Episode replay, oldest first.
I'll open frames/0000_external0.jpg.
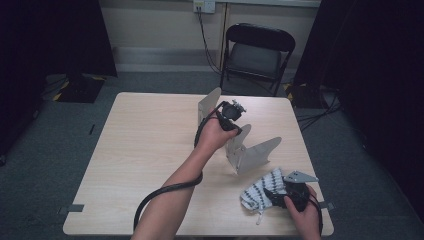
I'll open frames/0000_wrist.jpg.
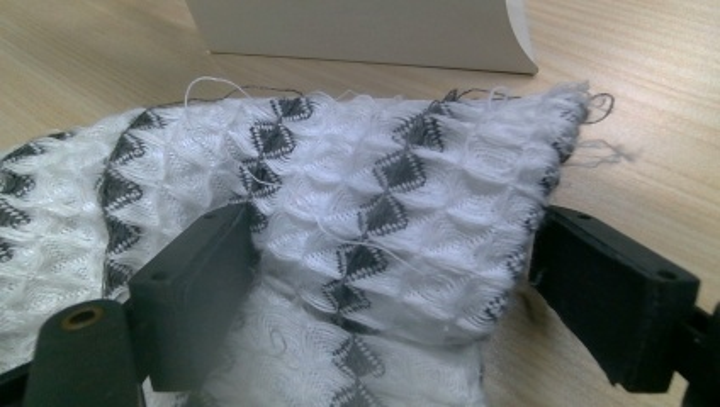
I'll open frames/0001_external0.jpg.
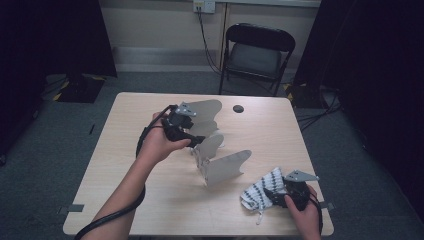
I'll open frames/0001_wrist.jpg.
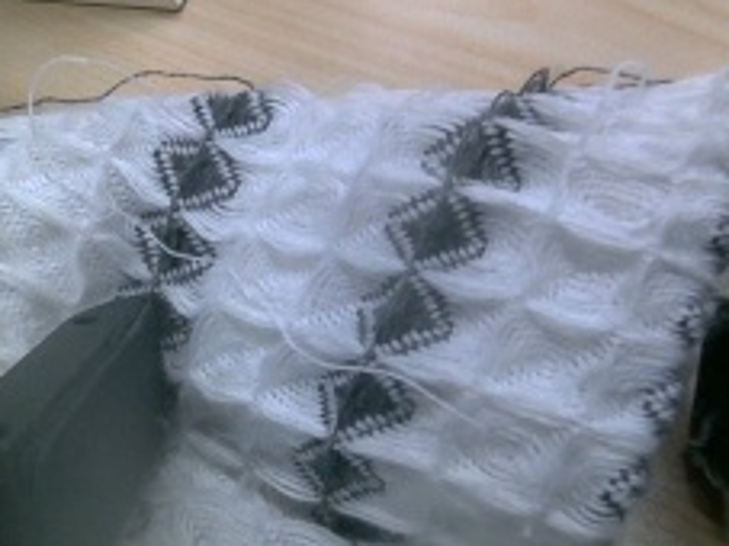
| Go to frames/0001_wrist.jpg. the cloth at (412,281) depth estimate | 8.5 cm |
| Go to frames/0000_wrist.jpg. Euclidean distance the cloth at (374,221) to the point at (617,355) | 5.4 cm |
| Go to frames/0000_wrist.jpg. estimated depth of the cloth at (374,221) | 8.6 cm |
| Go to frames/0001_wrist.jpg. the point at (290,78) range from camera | 14.7 cm |
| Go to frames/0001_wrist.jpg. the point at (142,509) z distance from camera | 8.1 cm |
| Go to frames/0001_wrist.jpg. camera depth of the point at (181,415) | 8.4 cm |
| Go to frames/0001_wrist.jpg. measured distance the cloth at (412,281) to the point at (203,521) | 3.7 cm |
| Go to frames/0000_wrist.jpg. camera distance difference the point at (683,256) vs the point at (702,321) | 4.8 cm |
